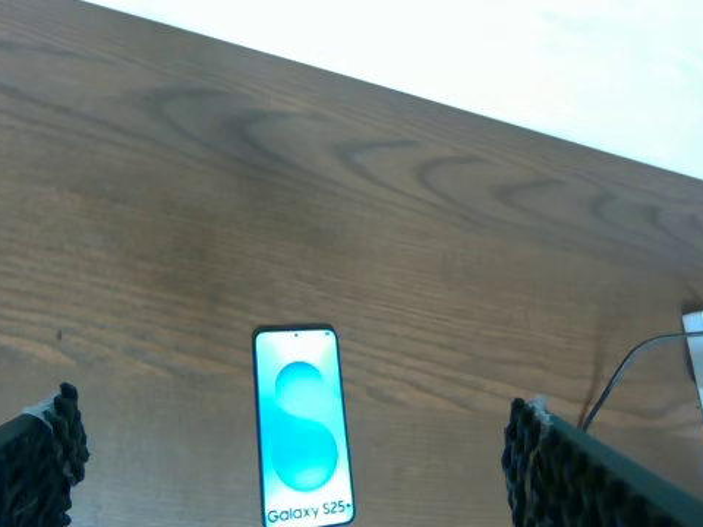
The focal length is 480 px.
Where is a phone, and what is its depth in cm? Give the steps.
Pixel: (306, 488)
Edges: (258, 428), (346, 423)
Span in pixels = sqrt((346 - 258)^2 + (428 - 423)^2) = 88 px
True span ≈ 7.4 cm
Distance from the camera = focal length * true span / span in pixels = 480 * 7.4 / 88 = 40.4 cm
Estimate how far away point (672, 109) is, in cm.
54.4
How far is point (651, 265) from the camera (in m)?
0.578
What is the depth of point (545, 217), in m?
0.554
